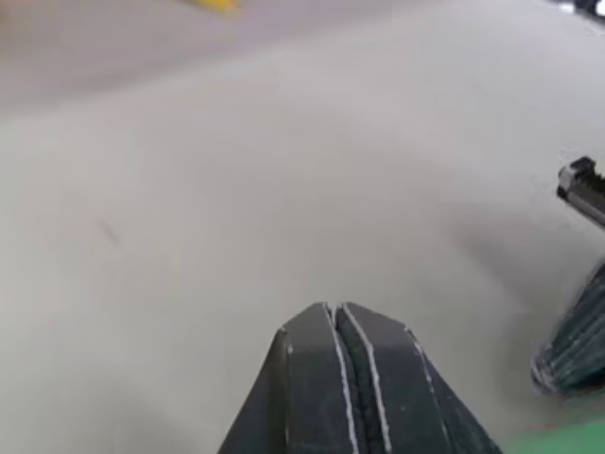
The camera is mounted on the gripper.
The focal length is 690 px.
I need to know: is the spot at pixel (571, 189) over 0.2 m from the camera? yes
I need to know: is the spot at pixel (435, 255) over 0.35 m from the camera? no
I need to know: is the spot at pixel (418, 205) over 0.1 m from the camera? yes
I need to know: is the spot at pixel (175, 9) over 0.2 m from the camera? yes
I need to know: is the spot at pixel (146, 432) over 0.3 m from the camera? no
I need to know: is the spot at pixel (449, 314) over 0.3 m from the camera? no
